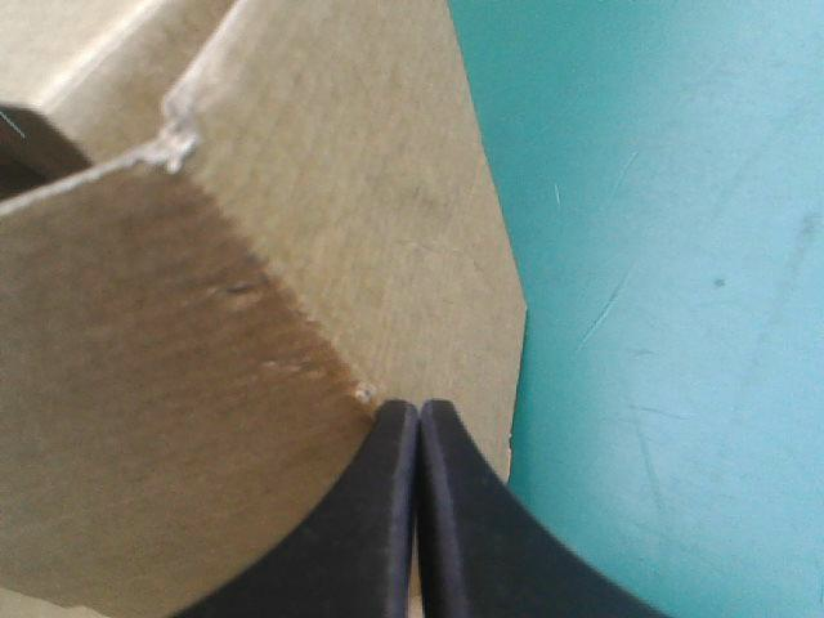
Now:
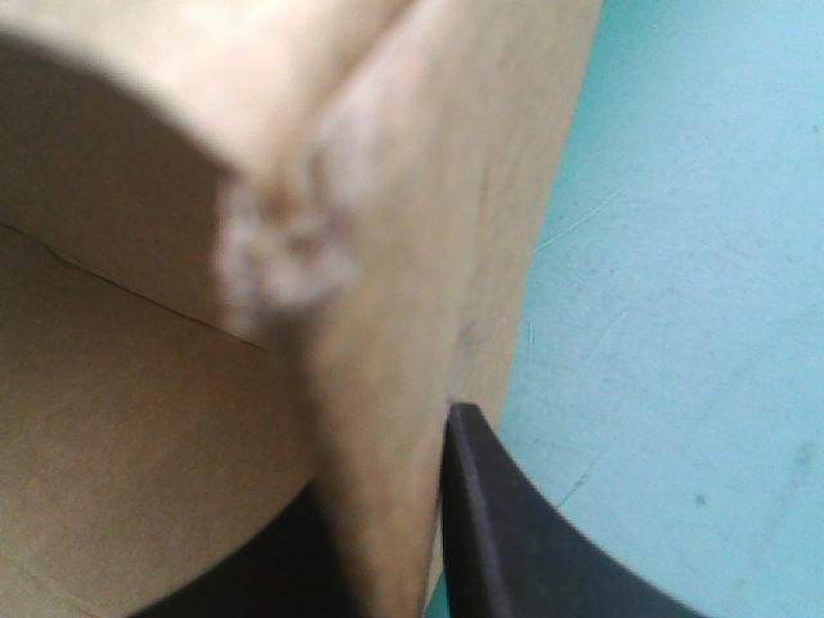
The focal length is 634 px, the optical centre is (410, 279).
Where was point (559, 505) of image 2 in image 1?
[599, 317]
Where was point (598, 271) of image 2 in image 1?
[605, 126]
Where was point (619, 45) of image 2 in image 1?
out of view
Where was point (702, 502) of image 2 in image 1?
[721, 284]
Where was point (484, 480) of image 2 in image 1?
on the gripper
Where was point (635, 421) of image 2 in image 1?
[654, 237]
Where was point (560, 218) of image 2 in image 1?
[566, 92]
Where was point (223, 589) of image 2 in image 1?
on the gripper
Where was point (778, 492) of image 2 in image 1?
[787, 260]
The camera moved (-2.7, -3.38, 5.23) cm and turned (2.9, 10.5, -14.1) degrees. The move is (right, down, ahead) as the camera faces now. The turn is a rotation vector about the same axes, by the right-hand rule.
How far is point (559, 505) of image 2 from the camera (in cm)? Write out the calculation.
Match in image 1: (599, 317)
Lens distortion: small
Without the rotation = (599, 317) rotated by (-2.9, -10.5, 14.1) degrees = (461, 377)
Parallax in y = 377 − 505 = -128 px
Pixels from centre = 377 − 279 = 98 px
Depth = (focal length × move down − pixels from centre × move ahead) / parallax = (634 × (-3.38) − 98 × 5.23) / (-128) = (-2142.92 − 512.54) / (-128) = -2655.46 / (-128) = 20.7 cm
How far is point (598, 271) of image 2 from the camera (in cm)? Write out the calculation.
Match in image 1: (605, 126)
Lens distortion: small
Without the rotation = (605, 126) rotated by (-2.9, -10.5, 14.1) degrees = (509, 200)
Parallax in x = 509 − 598 = -89 px
Pixels from centre = 509 − 410 = 99 px
Depth = (focal length × move right − pixels from centre × move ahead) / parallax = (634 × (-2.7) − 99 × 5.23) / (-89) = (-1711.8 − 517.77) / (-89) = -2229.57 / (-89) = 25.1 cm
